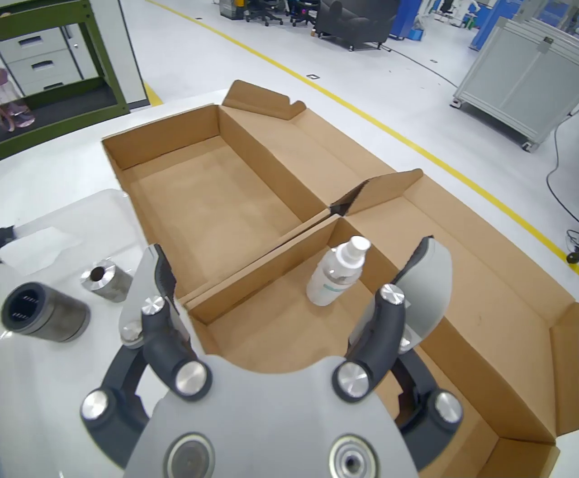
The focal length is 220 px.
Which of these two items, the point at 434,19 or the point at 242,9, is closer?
the point at 242,9

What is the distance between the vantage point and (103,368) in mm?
232

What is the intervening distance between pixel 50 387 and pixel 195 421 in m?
0.315

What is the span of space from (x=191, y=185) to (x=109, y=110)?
68.8 centimetres

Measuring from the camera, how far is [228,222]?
1.135 feet

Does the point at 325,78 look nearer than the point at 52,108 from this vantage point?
No

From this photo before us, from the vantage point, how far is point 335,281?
0.693ft

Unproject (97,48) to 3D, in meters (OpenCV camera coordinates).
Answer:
(-0.578, -0.578, 0.634)

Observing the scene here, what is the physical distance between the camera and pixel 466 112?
7.324 feet

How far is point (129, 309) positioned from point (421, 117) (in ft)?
8.664

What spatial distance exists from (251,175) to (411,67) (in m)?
3.921

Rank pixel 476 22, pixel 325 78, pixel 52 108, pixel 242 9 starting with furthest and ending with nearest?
1. pixel 476 22
2. pixel 242 9
3. pixel 325 78
4. pixel 52 108

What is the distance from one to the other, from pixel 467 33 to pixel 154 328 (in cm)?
900.6

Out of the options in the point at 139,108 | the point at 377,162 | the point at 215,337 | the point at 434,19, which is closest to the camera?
the point at 215,337

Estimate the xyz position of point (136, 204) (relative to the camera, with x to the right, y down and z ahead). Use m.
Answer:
(-0.221, -0.039, 0.331)

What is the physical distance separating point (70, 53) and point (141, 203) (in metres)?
1.728

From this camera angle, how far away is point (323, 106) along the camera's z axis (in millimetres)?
1855

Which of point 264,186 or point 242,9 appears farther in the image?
point 242,9

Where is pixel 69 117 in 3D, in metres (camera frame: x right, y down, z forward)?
(-0.793, -0.427, 0.769)

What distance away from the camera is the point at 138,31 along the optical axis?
9.053 feet

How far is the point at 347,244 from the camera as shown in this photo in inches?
7.40

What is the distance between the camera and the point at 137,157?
1.287ft

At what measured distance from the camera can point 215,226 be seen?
34.1 cm
